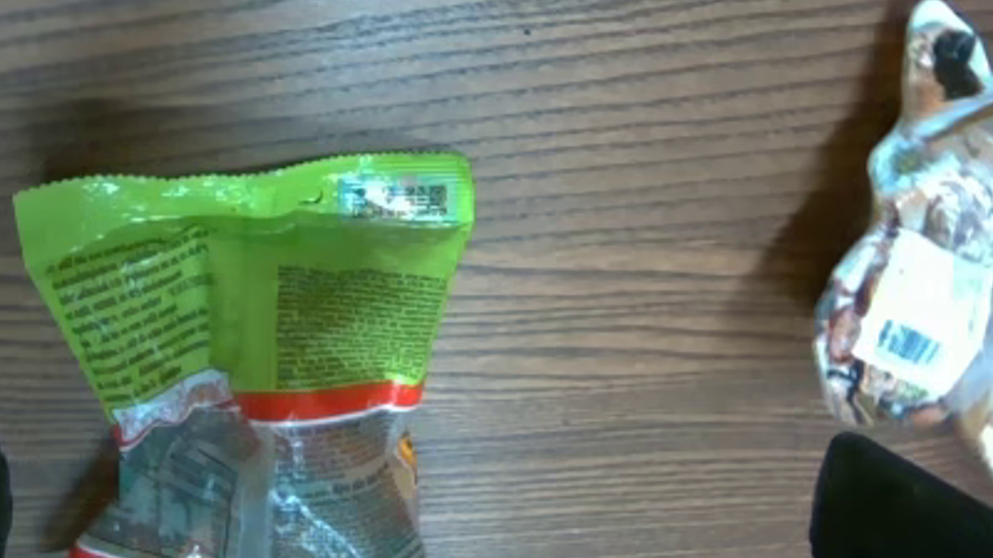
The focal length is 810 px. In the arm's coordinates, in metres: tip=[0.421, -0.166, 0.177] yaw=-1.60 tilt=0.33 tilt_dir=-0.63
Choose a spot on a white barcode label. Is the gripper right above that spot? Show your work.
White barcode label: at (924, 326)
Going straight down, the gripper lands at: (296, 203)
Offset right in the picture ≈ 0.216 m
Offset up in the picture ≈ -0.045 m
Picture right, in the arm's axes = (cos(yaw), sin(yaw)) = (cos(-1.60), sin(-1.60)) = (-0.029, -1.000)
Picture up, in the arm's axes = (-sin(yaw), cos(yaw)) = (1.000, -0.029)
Move = offset right · picture right + offset up · picture up = 0.216 · (-0.029, -1.000) + (-0.045) · (1.000, -0.029) = (-0.051, -0.215) m
Goal = tip + move = (0.421, -0.166) + (-0.051, -0.215) = (0.370, -0.381) m
Distance to move = √((-0.051)² + (-0.215)²) = 0.221 m
Lined up (within 0.02 m)? 0.221 ≥ 0.02, so no
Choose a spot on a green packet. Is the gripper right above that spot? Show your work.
Green packet: at (244, 288)
Going straight down, the gripper lands at: (296, 203)
Offset right in the picture ≈ -0.017 m
Offset up in the picture ≈ -0.023 m
Picture right, in the arm's axes = (cos(yaw), sin(yaw)) = (cos(-1.60), sin(-1.60)) = (-0.029, -1.000)
Picture up, in the arm's axes = (-sin(yaw), cos(yaw)) = (1.000, -0.029)
Move = offset right · picture right + offset up · picture up = -0.017 · (-0.029, -1.000) + (-0.023) · (1.000, -0.029) = (-0.023, 0.018) m
Goal = tip + move = (0.421, -0.166) + (-0.023, 0.018) = (0.398, -0.148) m
Distance to move = √((-0.023)² + 0.018²) = 0.029 m
Lined up (within 0.02 m)? 0.029 ≥ 0.02, so no
